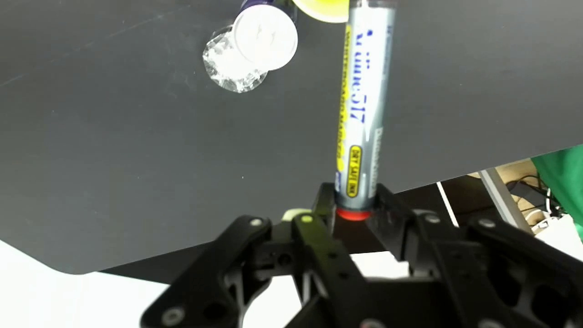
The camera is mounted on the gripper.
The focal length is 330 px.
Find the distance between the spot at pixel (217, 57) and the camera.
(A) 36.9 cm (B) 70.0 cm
A
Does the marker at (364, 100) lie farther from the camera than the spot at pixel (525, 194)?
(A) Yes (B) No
B
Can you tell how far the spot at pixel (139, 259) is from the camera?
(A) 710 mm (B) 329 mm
A
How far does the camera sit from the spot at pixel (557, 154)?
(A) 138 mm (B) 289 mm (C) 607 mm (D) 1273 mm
C
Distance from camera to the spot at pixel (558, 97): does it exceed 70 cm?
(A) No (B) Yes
A
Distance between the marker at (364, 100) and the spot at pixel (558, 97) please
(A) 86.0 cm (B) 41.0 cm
B
